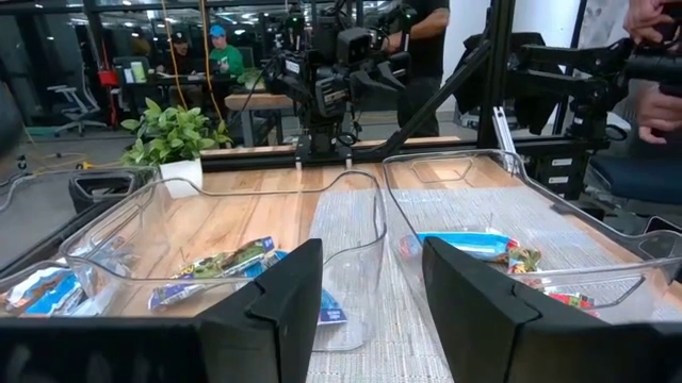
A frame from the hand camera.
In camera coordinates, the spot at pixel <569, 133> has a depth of 82.4cm.
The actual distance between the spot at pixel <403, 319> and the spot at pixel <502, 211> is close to 28.4cm.
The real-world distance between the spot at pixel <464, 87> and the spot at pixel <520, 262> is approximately 54.3cm.
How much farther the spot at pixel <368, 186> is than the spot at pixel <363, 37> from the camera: 8.5cm.
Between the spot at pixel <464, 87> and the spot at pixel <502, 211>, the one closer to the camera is the spot at pixel <502, 211>.
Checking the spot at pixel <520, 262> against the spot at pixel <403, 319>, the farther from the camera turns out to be the spot at pixel <520, 262>.
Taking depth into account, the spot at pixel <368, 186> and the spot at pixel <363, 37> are 25.2cm apart.
